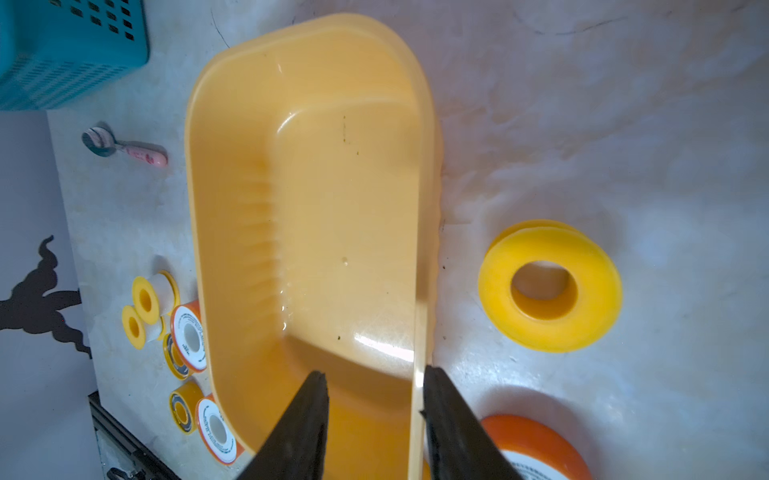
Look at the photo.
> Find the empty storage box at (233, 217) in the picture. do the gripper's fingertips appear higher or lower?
lower
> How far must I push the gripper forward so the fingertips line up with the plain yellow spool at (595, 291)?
1.3 inches
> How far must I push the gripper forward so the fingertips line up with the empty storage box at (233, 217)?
4.9 inches
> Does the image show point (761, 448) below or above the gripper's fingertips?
below
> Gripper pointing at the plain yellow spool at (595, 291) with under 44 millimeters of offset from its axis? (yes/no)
no
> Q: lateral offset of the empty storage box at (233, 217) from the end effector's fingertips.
4.4 inches left
